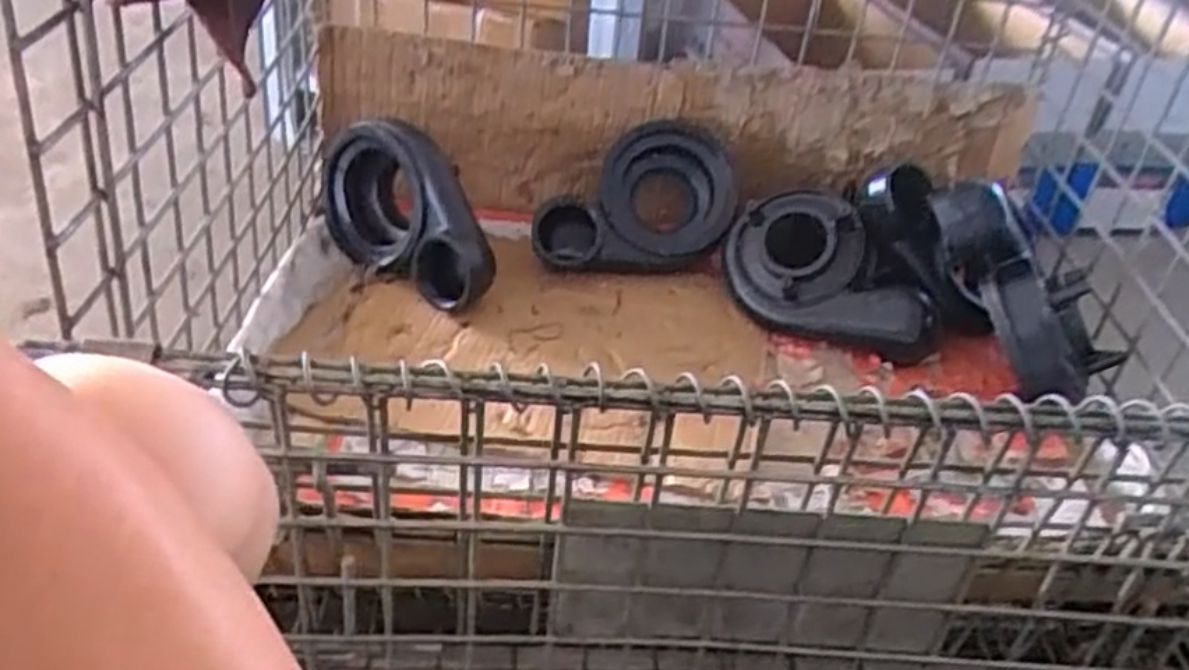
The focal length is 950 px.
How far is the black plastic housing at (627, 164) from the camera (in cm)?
99.9
